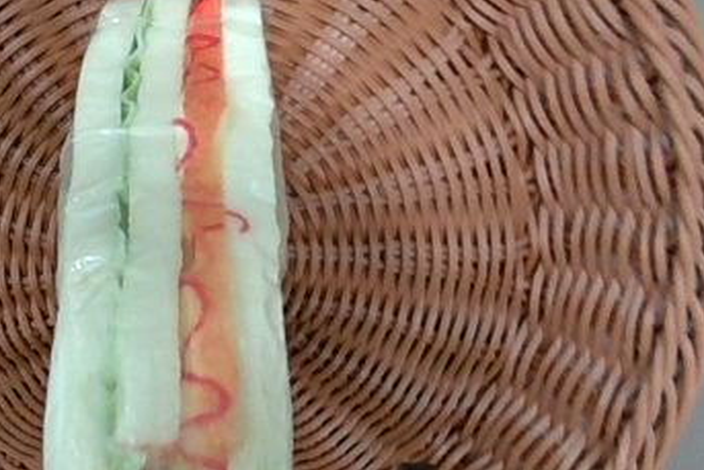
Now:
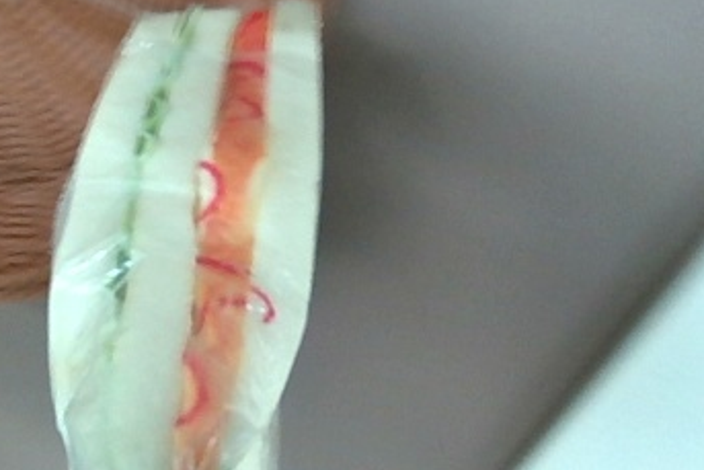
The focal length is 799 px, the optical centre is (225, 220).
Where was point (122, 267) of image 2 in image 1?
moved
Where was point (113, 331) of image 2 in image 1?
moved
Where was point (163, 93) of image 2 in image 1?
moved
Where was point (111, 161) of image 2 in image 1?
moved
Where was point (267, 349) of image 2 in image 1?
moved
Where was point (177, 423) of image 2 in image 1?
moved
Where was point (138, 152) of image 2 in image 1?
moved
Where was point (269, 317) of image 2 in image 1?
moved
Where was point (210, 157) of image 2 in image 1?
moved
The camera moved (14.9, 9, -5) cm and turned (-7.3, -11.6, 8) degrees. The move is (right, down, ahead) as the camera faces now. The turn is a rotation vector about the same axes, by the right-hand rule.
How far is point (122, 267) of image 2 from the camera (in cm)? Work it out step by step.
Same point in image 1: it moved, so can't triangulate
Depth by eye: about 14.3 cm
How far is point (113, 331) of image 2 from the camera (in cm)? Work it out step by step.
Same point in image 1: it moved, so can't triangulate
Depth by eye: about 13.7 cm
